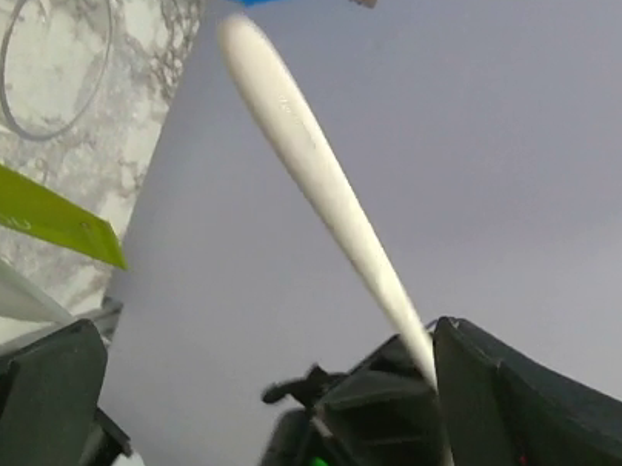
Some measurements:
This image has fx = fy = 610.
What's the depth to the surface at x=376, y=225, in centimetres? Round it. roughly 75 cm
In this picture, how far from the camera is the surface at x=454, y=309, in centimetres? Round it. roughly 74 cm
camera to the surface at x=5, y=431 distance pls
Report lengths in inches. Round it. roughly 4 in
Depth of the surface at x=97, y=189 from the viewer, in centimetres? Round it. roughly 63 cm
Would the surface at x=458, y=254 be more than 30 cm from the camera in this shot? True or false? true
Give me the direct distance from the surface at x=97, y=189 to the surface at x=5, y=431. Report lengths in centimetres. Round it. roughly 57 cm
